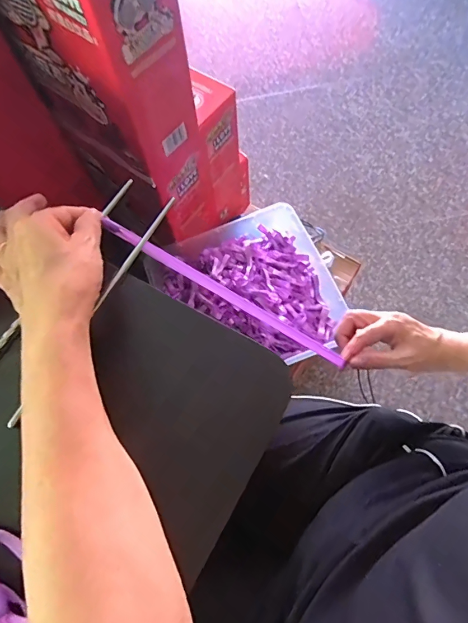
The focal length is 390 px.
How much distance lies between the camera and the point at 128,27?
388 mm

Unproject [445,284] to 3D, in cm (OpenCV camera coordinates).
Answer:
(60.5, -7.8, 112.7)

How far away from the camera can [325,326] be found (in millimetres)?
712

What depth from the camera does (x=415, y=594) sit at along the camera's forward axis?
0.244m

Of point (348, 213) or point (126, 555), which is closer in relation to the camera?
point (126, 555)

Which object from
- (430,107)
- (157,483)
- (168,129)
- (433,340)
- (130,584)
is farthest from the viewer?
(430,107)

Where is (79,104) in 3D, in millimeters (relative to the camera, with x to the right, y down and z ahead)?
(-207, -277, 527)

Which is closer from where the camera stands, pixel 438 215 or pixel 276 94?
pixel 438 215

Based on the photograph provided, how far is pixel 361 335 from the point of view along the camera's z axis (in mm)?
428

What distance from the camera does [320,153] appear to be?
1.317 metres

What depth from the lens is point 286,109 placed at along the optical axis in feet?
4.715

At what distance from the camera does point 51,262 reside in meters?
0.274

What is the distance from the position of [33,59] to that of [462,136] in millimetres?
1367

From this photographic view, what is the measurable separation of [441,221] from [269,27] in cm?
109.6

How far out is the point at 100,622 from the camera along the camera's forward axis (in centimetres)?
18.6

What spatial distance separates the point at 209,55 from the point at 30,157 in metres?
1.295

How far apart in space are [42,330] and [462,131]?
157.7 centimetres

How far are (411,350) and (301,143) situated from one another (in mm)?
1117

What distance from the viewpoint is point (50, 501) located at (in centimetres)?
20.8

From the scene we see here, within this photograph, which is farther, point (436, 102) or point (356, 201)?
point (436, 102)

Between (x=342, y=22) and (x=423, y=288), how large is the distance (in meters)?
1.210

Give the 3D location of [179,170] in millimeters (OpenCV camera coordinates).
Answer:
(-85, -221, 618)

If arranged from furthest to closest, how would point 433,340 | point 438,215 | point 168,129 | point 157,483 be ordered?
point 438,215
point 168,129
point 433,340
point 157,483
